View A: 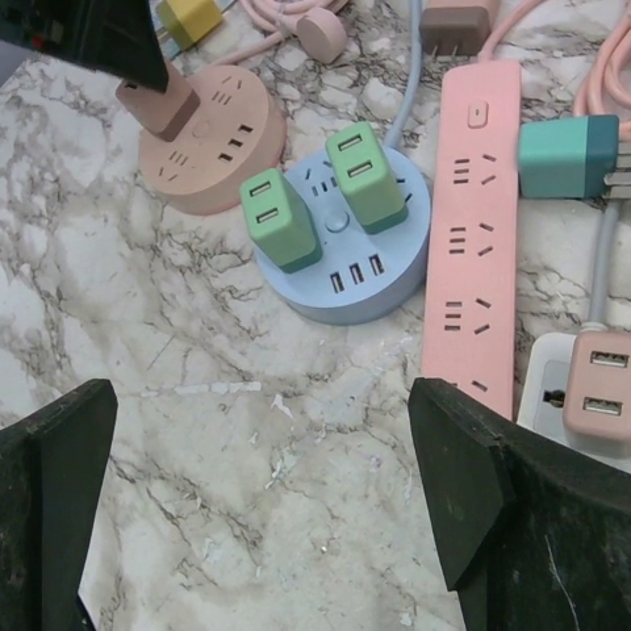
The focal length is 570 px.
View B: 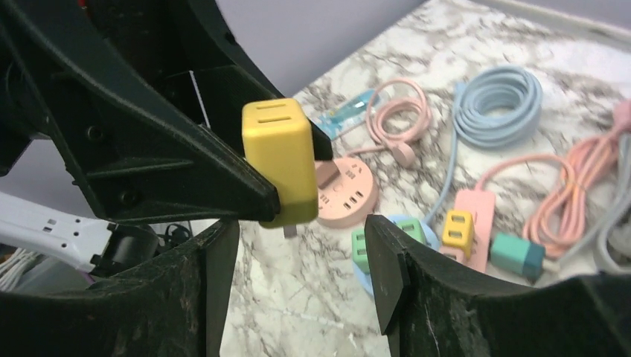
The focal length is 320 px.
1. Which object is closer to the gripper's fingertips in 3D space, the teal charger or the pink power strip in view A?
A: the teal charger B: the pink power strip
B
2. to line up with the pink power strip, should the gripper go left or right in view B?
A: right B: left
A
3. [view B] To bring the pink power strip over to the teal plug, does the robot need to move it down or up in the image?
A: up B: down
B
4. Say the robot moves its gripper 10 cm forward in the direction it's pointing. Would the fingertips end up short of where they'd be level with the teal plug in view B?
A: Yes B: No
B
